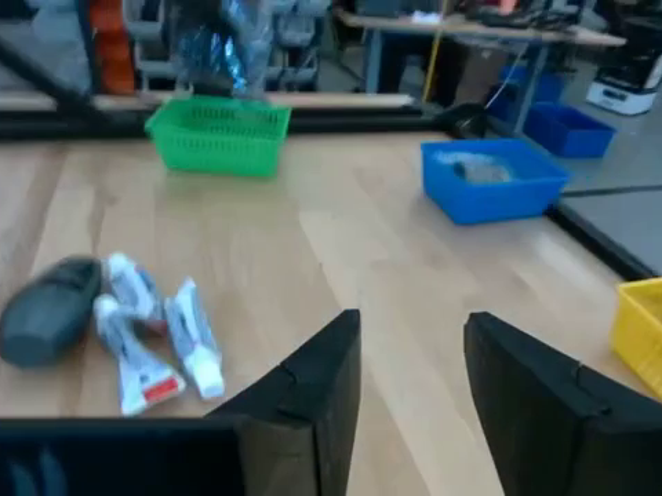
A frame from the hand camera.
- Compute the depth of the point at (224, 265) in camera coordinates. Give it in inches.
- 15.8 in
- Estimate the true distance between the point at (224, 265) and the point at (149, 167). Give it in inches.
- 8.0 in
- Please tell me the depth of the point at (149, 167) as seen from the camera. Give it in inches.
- 20.9 in
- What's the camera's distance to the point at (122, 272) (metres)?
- 0.357 m
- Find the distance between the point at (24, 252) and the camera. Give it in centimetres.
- 39.3 cm
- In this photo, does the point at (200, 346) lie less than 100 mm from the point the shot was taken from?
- no
